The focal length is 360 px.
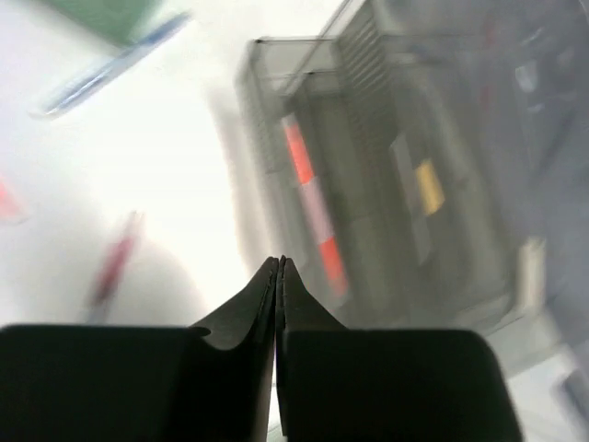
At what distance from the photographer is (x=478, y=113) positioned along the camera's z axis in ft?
1.159

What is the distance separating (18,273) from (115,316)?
76mm

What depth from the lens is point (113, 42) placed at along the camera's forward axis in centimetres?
29.7

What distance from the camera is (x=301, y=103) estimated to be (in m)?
0.309

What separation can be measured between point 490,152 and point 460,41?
4.26 inches

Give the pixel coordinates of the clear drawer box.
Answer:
(368,166)

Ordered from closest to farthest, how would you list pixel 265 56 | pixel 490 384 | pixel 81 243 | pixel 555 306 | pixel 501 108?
1. pixel 490 384
2. pixel 265 56
3. pixel 81 243
4. pixel 501 108
5. pixel 555 306

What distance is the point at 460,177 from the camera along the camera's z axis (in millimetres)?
378

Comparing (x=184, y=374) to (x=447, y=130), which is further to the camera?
(x=447, y=130)

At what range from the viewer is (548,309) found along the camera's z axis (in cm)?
41.7

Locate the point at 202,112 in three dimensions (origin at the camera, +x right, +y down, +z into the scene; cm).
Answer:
(-8.2, -10.2, 32.1)

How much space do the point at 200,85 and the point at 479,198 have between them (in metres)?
0.298

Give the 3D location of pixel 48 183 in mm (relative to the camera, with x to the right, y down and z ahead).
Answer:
(-192, -33, 277)

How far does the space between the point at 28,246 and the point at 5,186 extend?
0.157 ft

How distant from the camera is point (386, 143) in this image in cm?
21.6

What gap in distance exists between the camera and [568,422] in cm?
46.5

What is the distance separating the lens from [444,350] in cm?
3.3

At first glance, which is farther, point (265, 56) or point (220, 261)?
point (220, 261)
